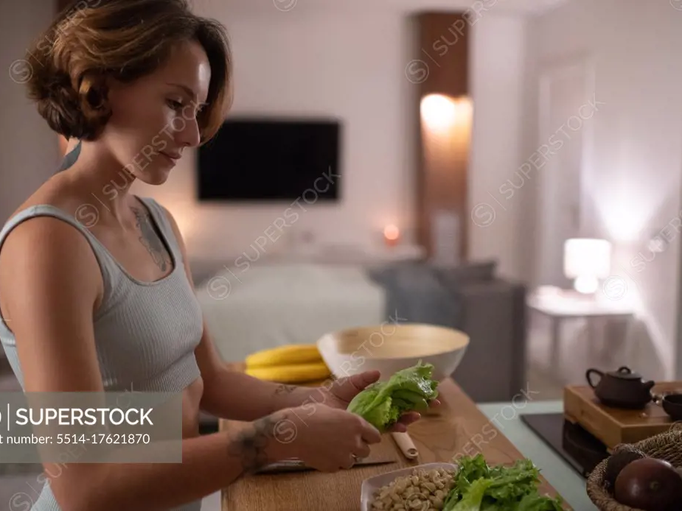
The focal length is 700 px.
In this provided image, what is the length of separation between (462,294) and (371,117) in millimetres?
2699

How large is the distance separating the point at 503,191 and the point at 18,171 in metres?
3.80

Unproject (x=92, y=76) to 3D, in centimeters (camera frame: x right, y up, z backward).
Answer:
(-32, 23, -91)

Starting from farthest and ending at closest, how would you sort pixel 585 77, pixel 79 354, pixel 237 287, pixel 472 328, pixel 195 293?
pixel 585 77 > pixel 237 287 > pixel 472 328 > pixel 195 293 > pixel 79 354

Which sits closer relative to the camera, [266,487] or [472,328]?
[266,487]

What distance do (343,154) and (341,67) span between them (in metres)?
0.69

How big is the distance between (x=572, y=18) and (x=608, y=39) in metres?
0.63

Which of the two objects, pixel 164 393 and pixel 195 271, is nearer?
pixel 164 393

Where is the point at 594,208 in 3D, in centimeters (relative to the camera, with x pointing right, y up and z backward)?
(173, 32, -480)

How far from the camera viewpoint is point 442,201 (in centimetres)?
565

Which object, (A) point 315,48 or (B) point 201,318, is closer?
(B) point 201,318

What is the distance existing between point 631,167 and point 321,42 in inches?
101

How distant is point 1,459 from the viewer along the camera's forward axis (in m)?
2.81

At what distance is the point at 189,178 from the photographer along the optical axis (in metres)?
5.51

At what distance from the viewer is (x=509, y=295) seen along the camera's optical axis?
336 cm

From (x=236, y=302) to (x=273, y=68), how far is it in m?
2.67

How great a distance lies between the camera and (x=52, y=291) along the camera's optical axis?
0.78 m

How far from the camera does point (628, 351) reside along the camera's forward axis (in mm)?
4206

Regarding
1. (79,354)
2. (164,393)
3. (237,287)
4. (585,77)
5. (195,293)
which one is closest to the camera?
(79,354)

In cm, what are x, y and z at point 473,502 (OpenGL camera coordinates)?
(16, -30, -85)

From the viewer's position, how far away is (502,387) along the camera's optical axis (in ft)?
11.2

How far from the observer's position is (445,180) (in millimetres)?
5634

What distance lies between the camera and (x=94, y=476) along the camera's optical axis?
79 cm
